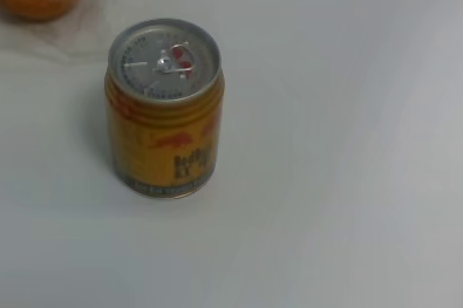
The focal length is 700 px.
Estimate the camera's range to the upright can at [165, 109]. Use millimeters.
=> 359 mm
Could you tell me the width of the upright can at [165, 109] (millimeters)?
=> 62 mm
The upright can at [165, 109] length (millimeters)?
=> 104 mm
